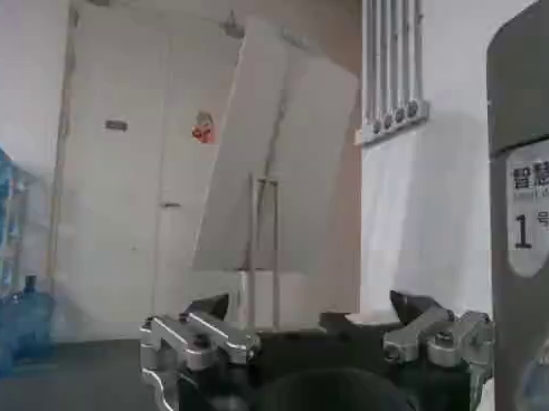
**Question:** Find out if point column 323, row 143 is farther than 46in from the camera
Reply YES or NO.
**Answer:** YES

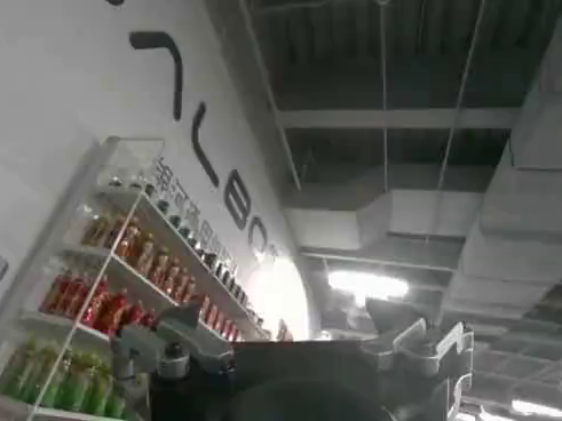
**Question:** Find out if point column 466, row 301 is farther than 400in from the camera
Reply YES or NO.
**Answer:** NO

